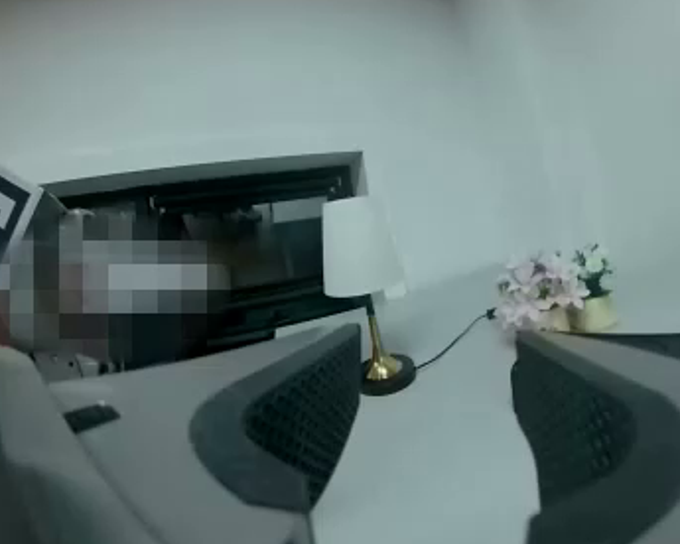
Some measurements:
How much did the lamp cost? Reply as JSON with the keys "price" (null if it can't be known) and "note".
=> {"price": null, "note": "The photo can't show what the lamp cost."}
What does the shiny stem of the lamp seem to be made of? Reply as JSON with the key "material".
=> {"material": "metal"}
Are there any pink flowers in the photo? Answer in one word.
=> Yes
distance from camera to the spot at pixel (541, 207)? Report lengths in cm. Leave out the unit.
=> 93.9
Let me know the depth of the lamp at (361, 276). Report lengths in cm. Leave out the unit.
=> 52.9
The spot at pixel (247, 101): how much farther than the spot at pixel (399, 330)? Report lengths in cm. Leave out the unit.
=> 16.7
